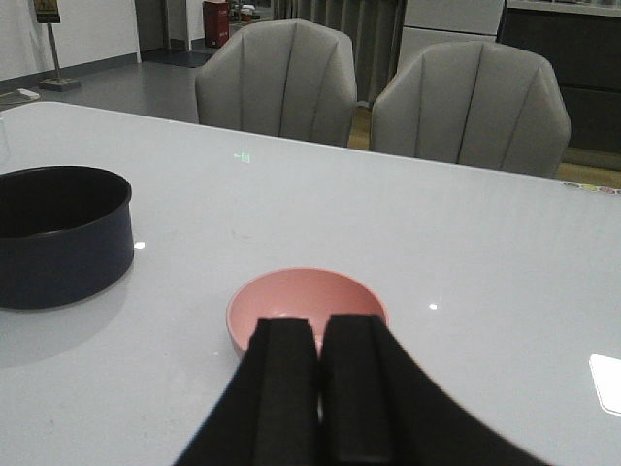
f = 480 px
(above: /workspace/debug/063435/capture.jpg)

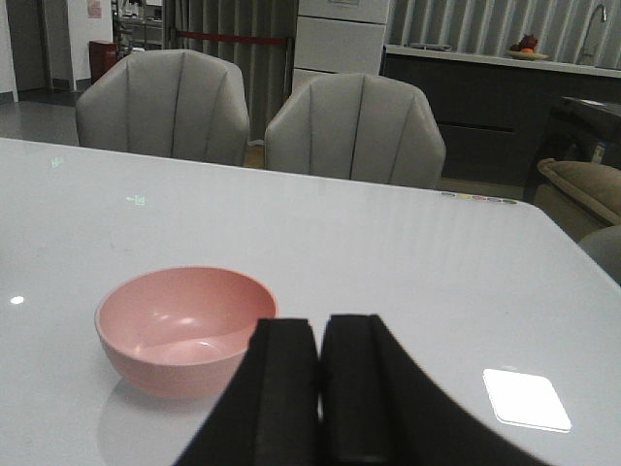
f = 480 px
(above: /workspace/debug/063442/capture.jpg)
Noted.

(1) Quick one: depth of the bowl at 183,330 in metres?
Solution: About 0.420 m from the camera.
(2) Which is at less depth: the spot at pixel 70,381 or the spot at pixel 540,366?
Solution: The spot at pixel 70,381 sits closer.
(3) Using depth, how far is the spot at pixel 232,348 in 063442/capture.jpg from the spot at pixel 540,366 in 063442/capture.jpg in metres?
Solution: Close to 0.283 m.
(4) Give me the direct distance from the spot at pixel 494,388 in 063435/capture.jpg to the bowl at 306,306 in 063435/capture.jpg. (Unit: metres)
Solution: About 0.180 m apart.
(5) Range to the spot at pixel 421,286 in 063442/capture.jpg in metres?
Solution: The depth is 0.563 m.
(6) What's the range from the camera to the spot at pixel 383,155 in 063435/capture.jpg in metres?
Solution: 0.923 m from the camera.
